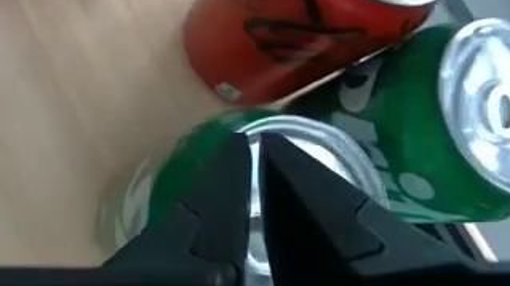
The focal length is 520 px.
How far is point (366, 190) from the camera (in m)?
0.131
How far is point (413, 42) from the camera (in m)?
0.168
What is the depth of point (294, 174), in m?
0.084
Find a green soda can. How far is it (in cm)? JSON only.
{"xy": [461, 109], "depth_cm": 14.7}
